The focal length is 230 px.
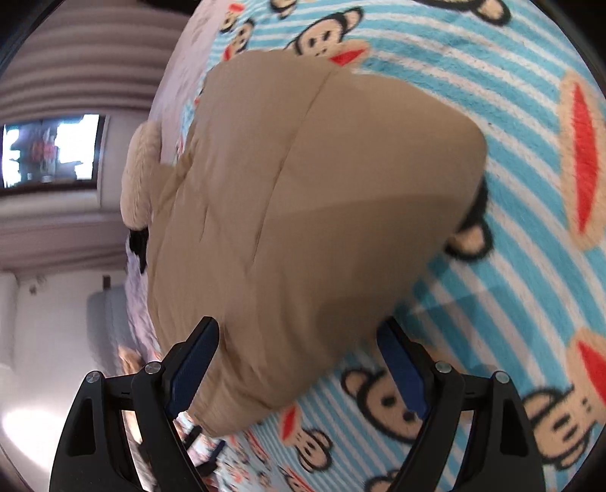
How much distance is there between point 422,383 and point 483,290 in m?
0.047

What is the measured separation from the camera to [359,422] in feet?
0.396

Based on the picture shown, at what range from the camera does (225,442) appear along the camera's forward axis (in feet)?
1.113

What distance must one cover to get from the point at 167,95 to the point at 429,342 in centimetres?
83.3

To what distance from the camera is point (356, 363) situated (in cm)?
12.4

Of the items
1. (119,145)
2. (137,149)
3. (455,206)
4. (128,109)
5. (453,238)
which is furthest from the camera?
(119,145)

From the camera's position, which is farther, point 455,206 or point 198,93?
point 198,93

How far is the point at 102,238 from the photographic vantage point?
4.970ft

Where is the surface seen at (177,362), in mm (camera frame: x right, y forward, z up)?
(-46, 75, -40)

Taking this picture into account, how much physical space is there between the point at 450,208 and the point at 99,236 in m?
2.283

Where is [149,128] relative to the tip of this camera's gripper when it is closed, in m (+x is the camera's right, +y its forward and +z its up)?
(-0.452, 0.398, 0.436)

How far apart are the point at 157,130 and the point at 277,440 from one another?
79.1cm

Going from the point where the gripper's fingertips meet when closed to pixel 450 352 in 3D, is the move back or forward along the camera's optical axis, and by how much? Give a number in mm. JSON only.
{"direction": "back", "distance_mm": 46}

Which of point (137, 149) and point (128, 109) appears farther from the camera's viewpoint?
point (128, 109)

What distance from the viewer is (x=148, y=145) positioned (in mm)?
514

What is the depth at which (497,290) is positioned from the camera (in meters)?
0.068

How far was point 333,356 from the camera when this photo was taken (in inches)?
3.97

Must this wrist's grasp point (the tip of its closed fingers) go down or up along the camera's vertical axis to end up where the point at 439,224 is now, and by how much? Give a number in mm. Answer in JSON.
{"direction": "up", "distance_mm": 48}

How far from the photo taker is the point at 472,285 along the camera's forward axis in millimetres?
77

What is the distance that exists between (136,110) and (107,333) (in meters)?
1.572

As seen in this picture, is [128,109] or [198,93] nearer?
[198,93]

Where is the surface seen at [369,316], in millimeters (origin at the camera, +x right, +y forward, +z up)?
(29, 88, -23)

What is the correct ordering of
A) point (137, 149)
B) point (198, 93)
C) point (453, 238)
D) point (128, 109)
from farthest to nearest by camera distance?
point (128, 109), point (137, 149), point (198, 93), point (453, 238)

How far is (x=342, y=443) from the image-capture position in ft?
0.430

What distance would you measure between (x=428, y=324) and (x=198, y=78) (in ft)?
1.645

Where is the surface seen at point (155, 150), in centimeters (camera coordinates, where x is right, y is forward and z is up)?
(-40.9, 53.4, 31.3)

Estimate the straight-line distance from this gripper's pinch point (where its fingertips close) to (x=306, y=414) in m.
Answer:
0.096
